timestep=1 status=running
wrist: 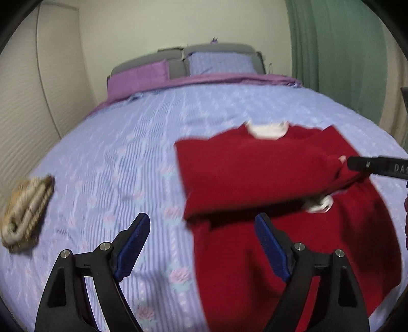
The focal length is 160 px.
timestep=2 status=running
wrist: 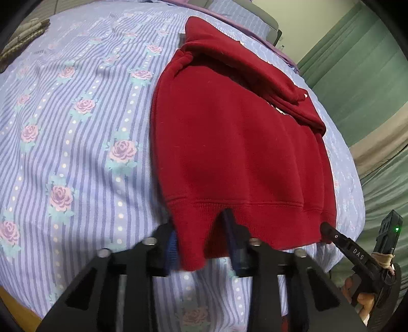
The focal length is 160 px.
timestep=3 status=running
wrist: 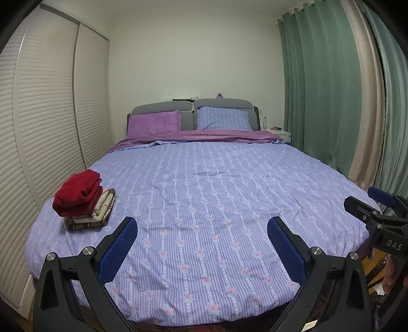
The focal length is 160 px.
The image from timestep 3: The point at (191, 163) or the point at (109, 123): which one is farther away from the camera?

The point at (109, 123).

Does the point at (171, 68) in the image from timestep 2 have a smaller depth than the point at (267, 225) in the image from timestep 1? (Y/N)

N.

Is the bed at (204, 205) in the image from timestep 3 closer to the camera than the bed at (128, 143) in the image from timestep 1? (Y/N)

N.

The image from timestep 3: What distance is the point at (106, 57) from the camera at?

163.7 centimetres.

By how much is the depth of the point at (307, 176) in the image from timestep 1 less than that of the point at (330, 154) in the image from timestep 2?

13.1 centimetres.

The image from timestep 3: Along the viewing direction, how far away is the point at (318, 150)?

162.7 centimetres.

